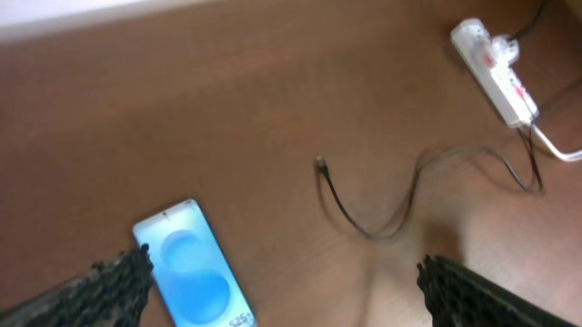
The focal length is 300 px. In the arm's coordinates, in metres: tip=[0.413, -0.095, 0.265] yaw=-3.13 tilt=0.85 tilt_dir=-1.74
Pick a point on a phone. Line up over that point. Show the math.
Phone: pixel (201, 291)
Spot straight below the gripper: (241, 276)
Offset right in the image ≈ -0.044 m
Offset up in the image ≈ -0.016 m
Image right, in the arm's axes = (cos(yaw), sin(yaw)) = (cos(-3.13), sin(-3.13)) = (-1.000, -0.012)
Image up, in the arm's axes = (-sin(yaw), cos(yaw)) = (0.012, -1.000)
Move = offset right × image right + offset up × image up = -0.044 × (-1.000, -0.012) + (-0.016) × (0.012, -1.000) = (0.044, 0.017) m
Goal = tip + move = (0.413, -0.095) + (0.044, 0.017) = (0.457, -0.078) m
Length of the move = √(0.044² + 0.017²) = 0.047 m
Lined up to begin with (within 0.02 m)? 0.047 ≥ 0.02, so no
